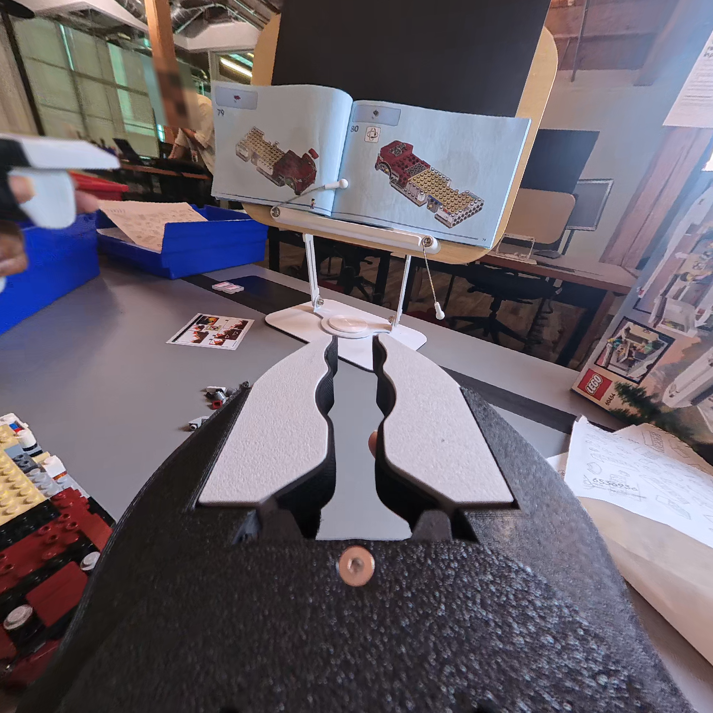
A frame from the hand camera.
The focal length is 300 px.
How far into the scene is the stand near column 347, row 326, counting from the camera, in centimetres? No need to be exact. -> 46 cm
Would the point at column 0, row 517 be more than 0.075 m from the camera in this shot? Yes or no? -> Yes
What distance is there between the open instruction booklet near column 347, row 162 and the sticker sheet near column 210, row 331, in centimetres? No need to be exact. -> 28 cm
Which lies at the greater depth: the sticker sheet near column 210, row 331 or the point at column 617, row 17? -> The point at column 617, row 17
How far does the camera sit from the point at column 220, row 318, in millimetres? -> 455 mm
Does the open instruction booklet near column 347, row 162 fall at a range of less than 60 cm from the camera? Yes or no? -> Yes
